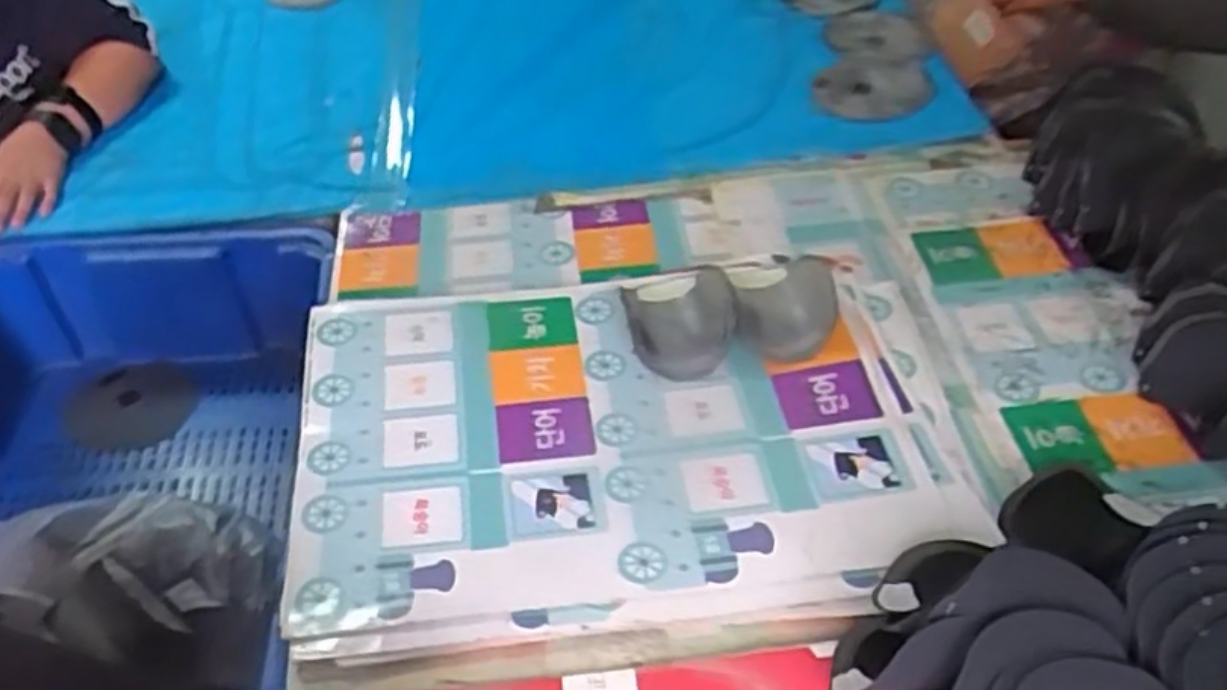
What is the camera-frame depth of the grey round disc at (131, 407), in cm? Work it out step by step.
Edges: (65, 431), (198, 387)
Real size parallel to the image plane ≈ 16.7 cm
Size in the image = √((198 - 65)² + (431 - 387)²) = 140 px
Focal length ≈ 950 px
Depth = focal length · real size / size in the image = 950 · 16.7 / 140 = 113.3 cm
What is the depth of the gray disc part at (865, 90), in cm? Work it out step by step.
Edges: (811, 86), (934, 93)
Real size parallel to the image plane ≈ 15.6 cm
Size in the image = √((934 - 811)² + (93 - 86)²) = 123 px
Depth = focal length · real size / size in the image = 950 · 15.6 / 123 = 120.5 cm
